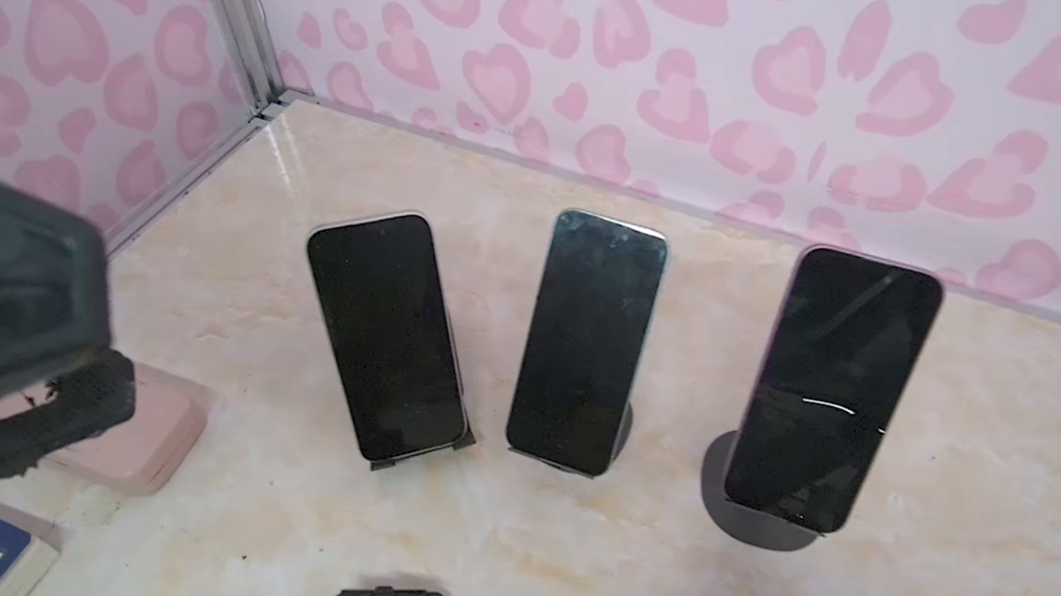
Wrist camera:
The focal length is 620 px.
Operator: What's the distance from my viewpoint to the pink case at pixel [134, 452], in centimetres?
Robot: 39.7 cm
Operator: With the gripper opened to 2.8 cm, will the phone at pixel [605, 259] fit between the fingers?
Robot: nope
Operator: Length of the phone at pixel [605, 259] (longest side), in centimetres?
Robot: 14.6 cm
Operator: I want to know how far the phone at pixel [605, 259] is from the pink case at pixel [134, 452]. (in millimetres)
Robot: 318 mm
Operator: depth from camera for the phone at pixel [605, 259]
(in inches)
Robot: 14.5 in
